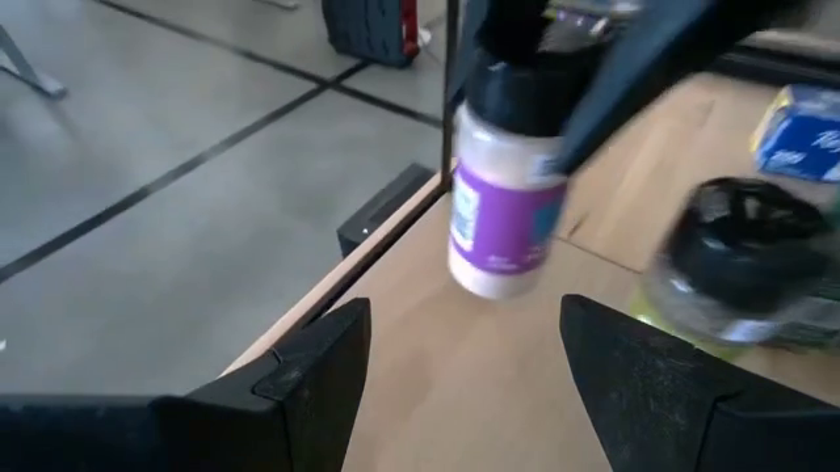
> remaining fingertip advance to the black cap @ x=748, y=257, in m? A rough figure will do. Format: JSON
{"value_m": 0.02}
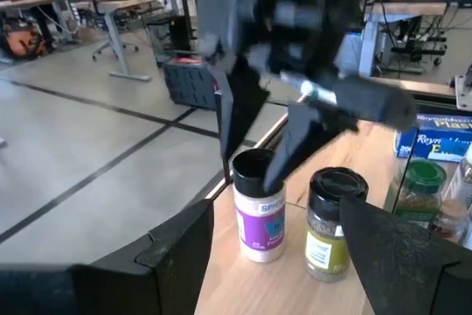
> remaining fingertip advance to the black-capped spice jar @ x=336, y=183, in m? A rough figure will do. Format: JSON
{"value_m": 0.10}
